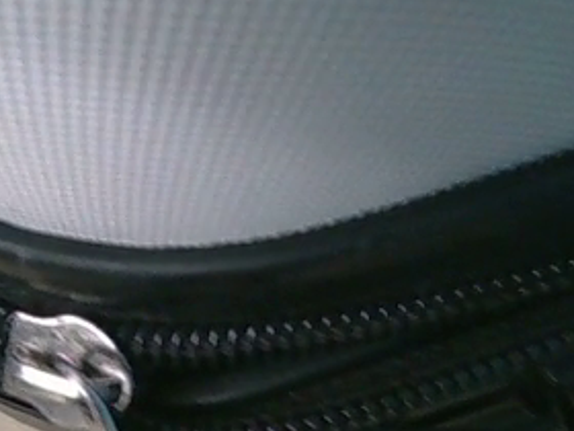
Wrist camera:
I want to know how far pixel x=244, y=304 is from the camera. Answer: 77 mm
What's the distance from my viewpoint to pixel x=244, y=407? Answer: 81 mm
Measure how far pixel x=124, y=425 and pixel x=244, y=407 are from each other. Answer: 14 mm
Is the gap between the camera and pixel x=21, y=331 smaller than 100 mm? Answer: yes
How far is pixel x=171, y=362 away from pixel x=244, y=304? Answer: 10 mm
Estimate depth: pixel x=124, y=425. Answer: 84 mm
